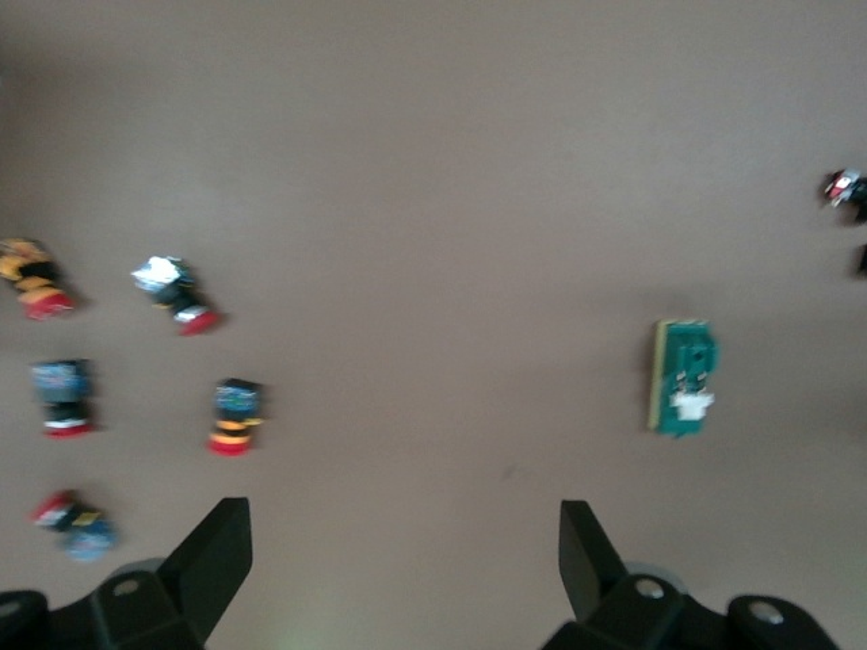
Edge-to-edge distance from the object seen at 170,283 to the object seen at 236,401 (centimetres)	5.4 cm
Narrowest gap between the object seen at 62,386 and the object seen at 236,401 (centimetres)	12.6 cm
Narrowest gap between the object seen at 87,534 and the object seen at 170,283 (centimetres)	22.7 cm
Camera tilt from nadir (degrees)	10 degrees
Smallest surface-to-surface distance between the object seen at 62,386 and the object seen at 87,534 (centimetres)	7.4 cm
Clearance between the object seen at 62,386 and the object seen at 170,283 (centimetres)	10.8 cm
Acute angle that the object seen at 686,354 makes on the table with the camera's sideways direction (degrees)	89 degrees
